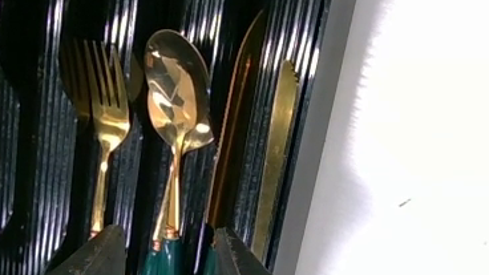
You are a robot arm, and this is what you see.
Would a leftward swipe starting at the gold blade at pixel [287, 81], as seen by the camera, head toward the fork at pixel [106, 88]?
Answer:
yes
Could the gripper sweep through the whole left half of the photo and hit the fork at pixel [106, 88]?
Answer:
yes
